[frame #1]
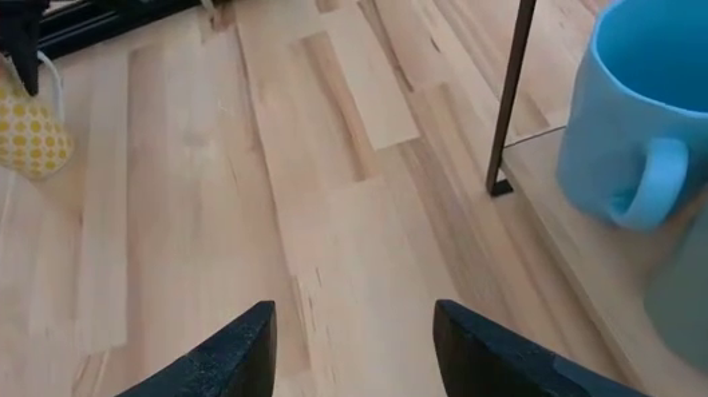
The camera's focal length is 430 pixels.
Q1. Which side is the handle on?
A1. Right.

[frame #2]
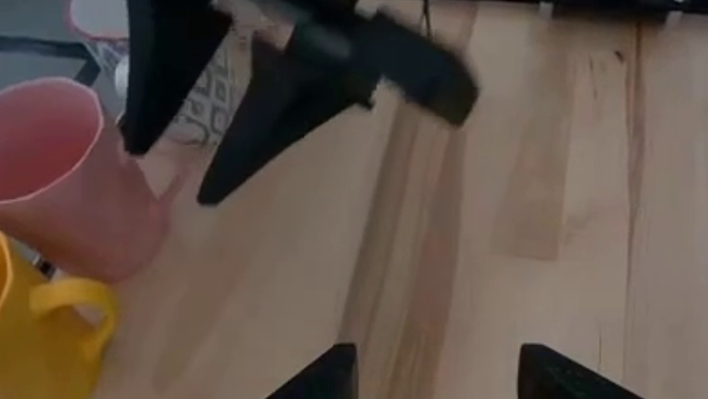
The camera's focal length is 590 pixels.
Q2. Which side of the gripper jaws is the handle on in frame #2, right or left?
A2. Left.

